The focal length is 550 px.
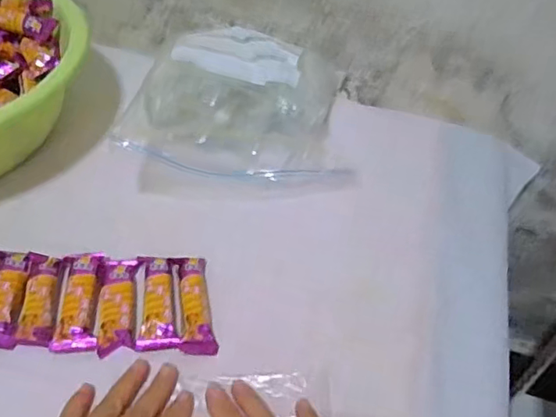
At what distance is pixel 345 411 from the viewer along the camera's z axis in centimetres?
40.5

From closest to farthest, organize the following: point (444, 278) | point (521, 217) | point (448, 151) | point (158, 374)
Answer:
1. point (158, 374)
2. point (444, 278)
3. point (448, 151)
4. point (521, 217)

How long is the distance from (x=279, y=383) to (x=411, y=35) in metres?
0.43

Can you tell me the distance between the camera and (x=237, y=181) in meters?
0.56

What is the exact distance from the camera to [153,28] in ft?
2.32

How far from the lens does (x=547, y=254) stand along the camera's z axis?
30.94 inches

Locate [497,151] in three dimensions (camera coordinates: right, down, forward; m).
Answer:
(0.269, -0.070, 0.674)

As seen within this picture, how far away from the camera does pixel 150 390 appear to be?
39.7 cm

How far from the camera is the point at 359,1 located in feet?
2.05

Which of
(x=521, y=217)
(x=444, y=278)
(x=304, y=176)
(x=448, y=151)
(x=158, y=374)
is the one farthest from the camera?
(x=521, y=217)

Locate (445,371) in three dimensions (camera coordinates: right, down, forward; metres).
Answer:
(0.135, 0.131, 0.441)

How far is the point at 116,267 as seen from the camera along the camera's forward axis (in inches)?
18.23

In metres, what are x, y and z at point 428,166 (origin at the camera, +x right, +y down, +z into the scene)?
(0.163, -0.045, 0.597)

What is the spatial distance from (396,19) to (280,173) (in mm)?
235

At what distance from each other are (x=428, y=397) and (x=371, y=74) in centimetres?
39.9

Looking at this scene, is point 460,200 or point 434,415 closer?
point 434,415

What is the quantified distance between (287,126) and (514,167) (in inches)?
11.90

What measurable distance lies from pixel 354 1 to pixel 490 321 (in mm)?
377

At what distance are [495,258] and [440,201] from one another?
0.08m

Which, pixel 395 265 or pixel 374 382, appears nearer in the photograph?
pixel 374 382

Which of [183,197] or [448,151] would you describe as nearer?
[183,197]

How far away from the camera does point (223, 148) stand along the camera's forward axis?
565 millimetres

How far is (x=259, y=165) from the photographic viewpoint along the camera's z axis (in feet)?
1.85
